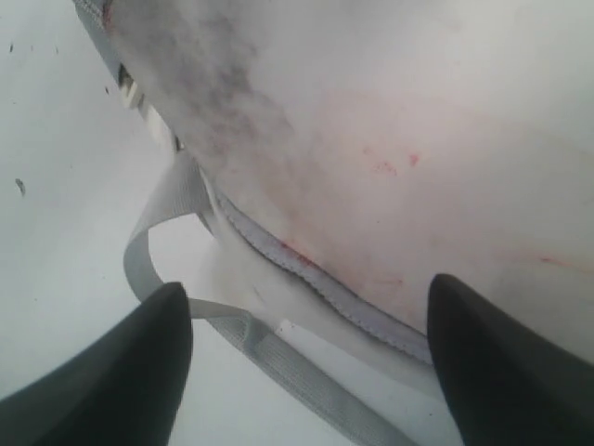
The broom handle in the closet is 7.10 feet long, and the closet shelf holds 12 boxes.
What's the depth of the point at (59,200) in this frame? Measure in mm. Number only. 280
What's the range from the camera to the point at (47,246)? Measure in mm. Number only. 282
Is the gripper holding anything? No, there is nothing held between the gripper's two dark fingers.
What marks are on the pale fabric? The pale fabric has reddish spots and a dark grey smudge.
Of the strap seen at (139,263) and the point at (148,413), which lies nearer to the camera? point at (148,413)
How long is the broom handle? 7.10 feet
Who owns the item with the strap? I can't tell from the photo who owns it.
